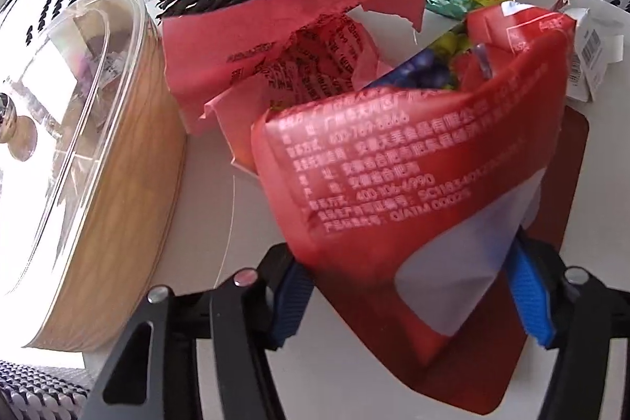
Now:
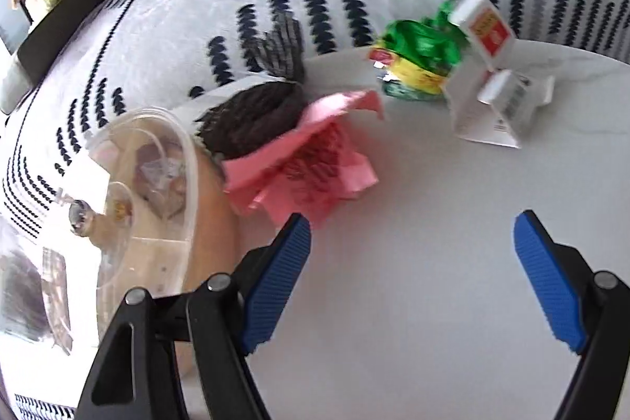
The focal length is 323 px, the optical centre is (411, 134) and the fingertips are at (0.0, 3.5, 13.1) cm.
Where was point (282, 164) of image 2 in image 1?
[265, 59]
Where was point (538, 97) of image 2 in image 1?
[609, 53]
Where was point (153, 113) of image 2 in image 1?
out of view
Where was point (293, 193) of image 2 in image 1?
[269, 106]
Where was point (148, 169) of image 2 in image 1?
[95, 64]
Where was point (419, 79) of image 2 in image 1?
out of view
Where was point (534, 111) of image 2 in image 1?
[606, 67]
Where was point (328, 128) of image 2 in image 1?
[341, 25]
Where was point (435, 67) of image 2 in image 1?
out of view
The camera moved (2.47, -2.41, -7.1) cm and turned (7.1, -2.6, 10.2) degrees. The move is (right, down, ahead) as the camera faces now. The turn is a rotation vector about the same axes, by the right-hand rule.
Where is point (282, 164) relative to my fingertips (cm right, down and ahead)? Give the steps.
In image 1: (265, 59)
Lens distortion: too large to triangulate
Depth by eye ≈ 19.1 cm
Right of the camera ≈ -8.1 cm
Down from the camera ≈ 1.9 cm
Offset = (right, down, depth) - fingertips = (-8.1, 1.9, 19.1) - (0.0, 3.5, 13.1) = (-8.1, -1.6, 6.0) cm
Is that point where the fingertips would close? no
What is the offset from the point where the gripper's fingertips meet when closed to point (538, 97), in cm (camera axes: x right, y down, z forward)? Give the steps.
In image 1: (609, 53)
Lens distortion: too large to triangulate
Depth by eye ≈ 26.2 cm
Right of the camera ≈ 10.9 cm
Down from the camera ≈ -3.2 cm
Offset = (right, down, depth) - fingertips = (10.9, -3.2, 26.2) - (0.0, 3.5, 13.1) = (10.9, -6.7, 13.1) cm
Is that point where the fingertips would close? no
